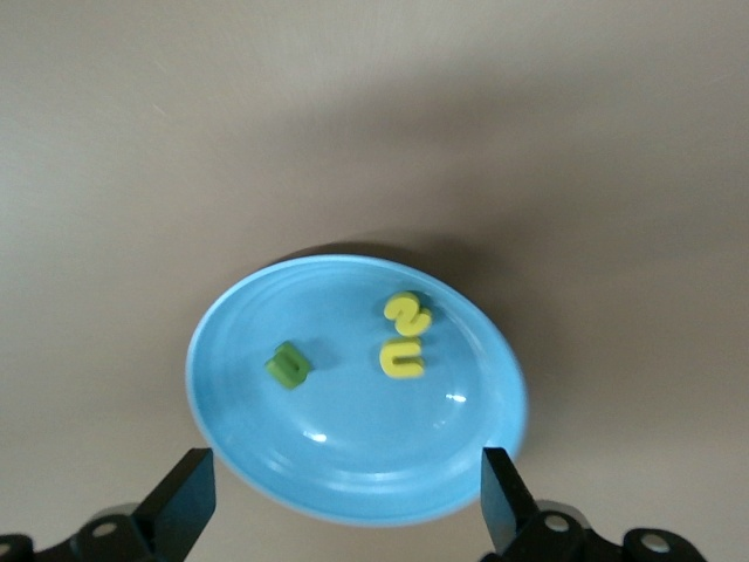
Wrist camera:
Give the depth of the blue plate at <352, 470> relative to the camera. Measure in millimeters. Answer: 304
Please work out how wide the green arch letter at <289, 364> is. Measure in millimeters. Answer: 23
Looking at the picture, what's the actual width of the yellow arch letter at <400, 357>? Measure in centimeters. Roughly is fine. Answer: 2
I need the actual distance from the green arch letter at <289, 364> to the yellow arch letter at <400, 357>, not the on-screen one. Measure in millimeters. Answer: 64
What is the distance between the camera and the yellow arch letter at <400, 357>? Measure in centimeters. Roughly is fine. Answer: 26
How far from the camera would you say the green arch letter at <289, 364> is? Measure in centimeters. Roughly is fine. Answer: 26
